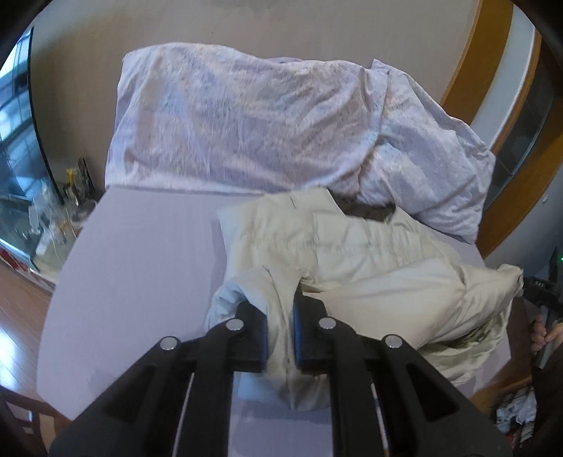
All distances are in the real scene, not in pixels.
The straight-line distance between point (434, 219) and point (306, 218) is 45.4 centimeters.
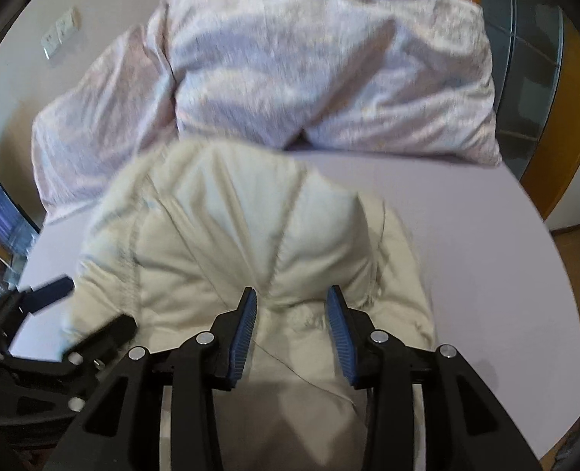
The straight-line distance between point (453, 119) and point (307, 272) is 34.6 centimeters.
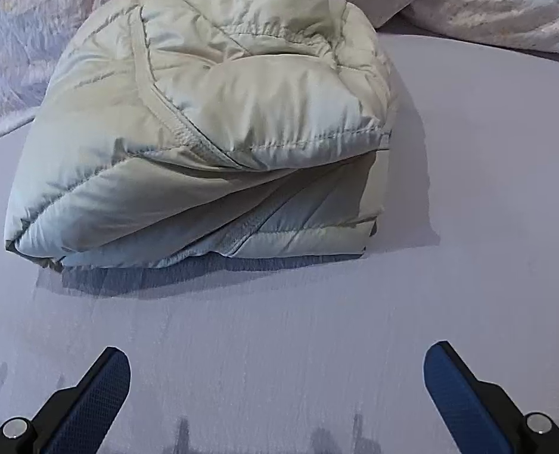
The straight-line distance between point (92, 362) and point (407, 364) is 22.8 centimeters.
